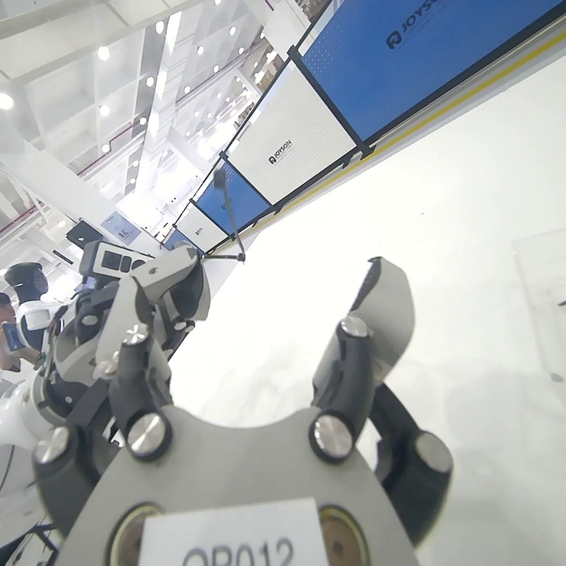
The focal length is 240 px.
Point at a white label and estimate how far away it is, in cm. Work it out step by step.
Location: (281, 533)
Endpoints: (143, 532), (321, 532)
Apparent size = 321 - 143 = 178 px
Physical size ≈ 3.3 cm
Depth = focal length · physical size / apparent size = 240 · 3.3 / 178 = 4.4 cm
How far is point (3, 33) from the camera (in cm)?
247.3
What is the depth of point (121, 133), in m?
4.531
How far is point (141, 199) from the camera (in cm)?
508.8
